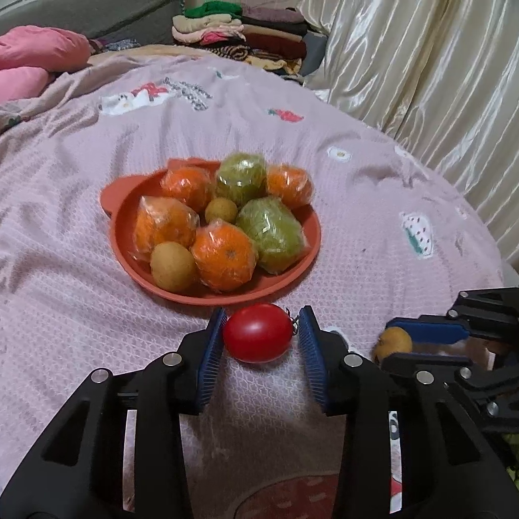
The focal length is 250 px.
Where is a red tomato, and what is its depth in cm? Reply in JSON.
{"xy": [258, 334], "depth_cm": 11.6}
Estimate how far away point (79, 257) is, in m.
0.12
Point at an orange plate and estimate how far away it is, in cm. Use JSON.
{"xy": [120, 197], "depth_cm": 15.1}
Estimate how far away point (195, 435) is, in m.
0.09
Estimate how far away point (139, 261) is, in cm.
13.5
